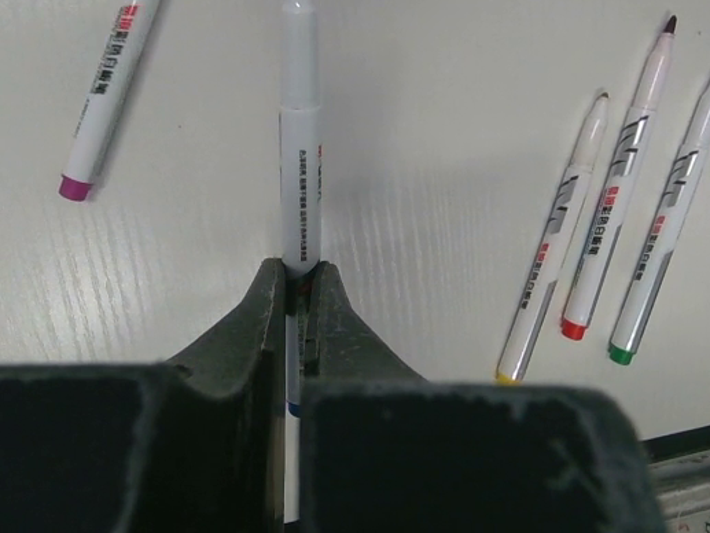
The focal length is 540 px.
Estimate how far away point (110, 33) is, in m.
0.173
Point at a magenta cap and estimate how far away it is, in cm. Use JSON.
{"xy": [72, 190], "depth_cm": 18.1}
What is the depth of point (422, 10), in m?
0.189
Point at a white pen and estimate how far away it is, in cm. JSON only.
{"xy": [606, 225], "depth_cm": 21.9}
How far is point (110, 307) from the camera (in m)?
0.198
